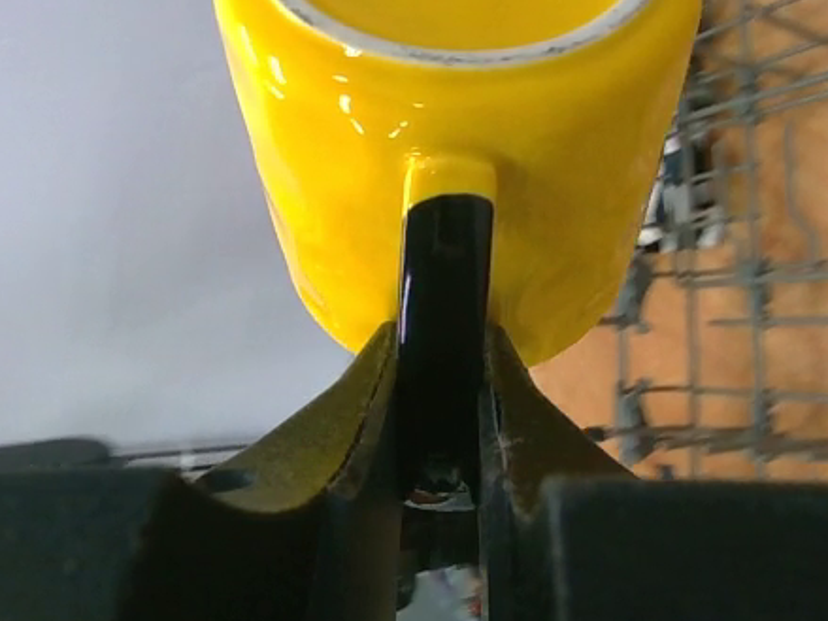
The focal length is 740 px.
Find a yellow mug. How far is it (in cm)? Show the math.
Location: (459, 2)
Opposite edges: (232, 75), (674, 104)
Size in pixels = sqrt((674 - 232)**2 + (104 - 75)**2) = 443 px
Real size ~ 7.2 cm
Depth = focal length * real size / size in pixels = 740 * 7.2 / 443 = 12.0 cm
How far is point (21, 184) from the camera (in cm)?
60.8
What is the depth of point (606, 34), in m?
0.107
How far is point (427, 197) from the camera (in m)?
0.106
